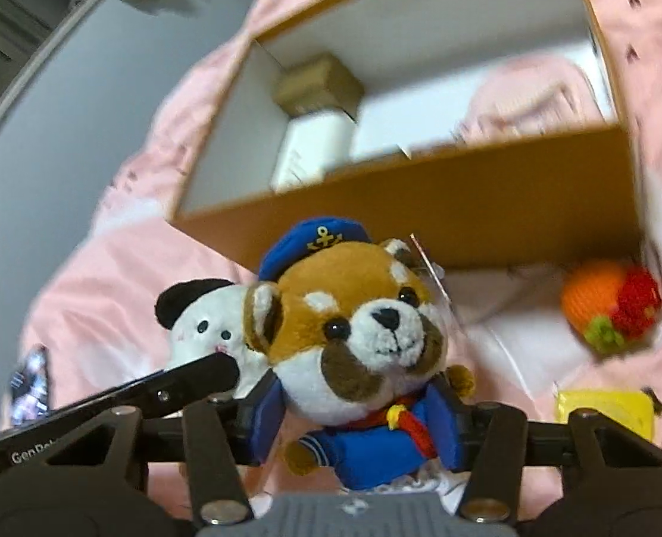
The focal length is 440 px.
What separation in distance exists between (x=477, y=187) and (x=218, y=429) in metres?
0.162

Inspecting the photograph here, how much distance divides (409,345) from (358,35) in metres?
0.340

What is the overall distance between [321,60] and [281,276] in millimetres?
325

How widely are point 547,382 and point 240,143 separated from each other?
0.308 m

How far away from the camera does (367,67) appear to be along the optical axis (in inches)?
15.75

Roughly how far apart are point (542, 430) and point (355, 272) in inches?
2.76

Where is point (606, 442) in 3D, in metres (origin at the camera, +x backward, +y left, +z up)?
(-0.070, -0.054, -0.034)

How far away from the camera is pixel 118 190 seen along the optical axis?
2.088ft

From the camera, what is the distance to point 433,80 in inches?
14.57

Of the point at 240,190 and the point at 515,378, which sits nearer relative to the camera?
the point at 515,378

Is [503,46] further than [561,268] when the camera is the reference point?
Yes

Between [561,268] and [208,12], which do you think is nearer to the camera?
[561,268]

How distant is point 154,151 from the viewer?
65.1 cm

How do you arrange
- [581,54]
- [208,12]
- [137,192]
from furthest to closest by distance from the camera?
[208,12]
[137,192]
[581,54]

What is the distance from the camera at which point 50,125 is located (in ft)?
3.869

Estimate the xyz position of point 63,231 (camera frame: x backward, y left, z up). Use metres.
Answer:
(-1.215, 0.841, 0.120)

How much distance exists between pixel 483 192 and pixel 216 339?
0.143 metres

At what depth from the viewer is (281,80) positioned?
1.381ft

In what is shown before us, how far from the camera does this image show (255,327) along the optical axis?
134 millimetres

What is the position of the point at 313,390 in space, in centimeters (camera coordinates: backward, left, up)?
(-12.0, 0.5, -3.4)

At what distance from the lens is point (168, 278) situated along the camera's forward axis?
0.423 m

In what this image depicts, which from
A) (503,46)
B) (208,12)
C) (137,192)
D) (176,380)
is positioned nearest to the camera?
(176,380)

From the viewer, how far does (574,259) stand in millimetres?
233
